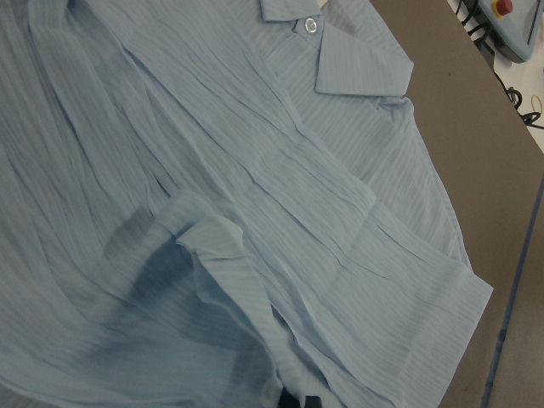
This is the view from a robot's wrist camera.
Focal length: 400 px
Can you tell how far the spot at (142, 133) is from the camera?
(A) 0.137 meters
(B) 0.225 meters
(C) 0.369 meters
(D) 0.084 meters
B
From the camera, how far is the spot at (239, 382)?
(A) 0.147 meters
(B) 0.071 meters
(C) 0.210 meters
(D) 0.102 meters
C
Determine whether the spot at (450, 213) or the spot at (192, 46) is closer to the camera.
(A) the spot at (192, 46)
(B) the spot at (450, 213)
A
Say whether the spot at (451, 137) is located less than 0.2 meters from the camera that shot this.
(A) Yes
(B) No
B
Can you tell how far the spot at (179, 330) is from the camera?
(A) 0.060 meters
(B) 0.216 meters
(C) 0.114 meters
B
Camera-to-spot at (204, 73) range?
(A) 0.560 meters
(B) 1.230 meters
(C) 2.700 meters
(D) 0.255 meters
D
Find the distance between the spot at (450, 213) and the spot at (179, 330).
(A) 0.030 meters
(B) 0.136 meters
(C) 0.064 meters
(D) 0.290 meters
D
